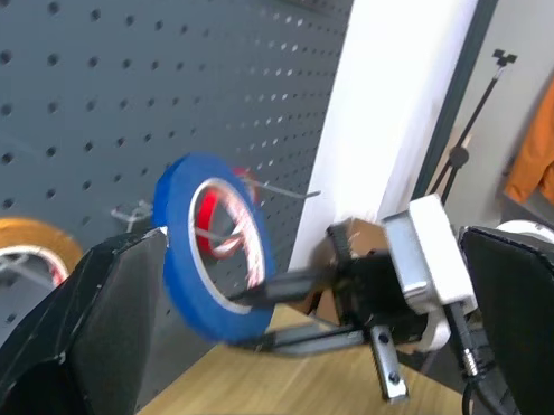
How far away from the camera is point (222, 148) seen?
0.371 metres

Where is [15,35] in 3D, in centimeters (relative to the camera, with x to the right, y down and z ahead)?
(-11.8, -7.8, 19.6)

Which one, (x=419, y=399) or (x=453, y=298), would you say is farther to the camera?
(x=419, y=399)

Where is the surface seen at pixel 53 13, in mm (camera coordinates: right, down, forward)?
(-106, -92, 208)

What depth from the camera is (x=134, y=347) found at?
3.29 inches

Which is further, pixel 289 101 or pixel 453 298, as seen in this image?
pixel 289 101

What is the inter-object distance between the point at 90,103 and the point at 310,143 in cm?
32.1

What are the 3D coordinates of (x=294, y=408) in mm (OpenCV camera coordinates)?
(18, 205, 449)

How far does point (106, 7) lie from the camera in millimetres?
231

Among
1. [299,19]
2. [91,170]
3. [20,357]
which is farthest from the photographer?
[299,19]

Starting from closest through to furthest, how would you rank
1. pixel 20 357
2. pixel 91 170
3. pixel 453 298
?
pixel 20 357 < pixel 453 298 < pixel 91 170

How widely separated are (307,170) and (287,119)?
0.365 ft

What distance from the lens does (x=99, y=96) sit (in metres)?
0.246

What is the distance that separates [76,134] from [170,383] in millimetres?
290

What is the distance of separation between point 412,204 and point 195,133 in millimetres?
183

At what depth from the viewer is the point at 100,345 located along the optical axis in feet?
0.225

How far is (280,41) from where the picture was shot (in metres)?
0.396

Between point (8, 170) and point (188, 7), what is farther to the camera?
point (188, 7)

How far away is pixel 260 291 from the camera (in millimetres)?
252

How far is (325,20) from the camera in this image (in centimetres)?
46.0

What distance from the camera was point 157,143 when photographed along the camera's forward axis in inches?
11.74

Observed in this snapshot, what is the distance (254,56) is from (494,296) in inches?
12.52

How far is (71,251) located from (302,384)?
1.049ft
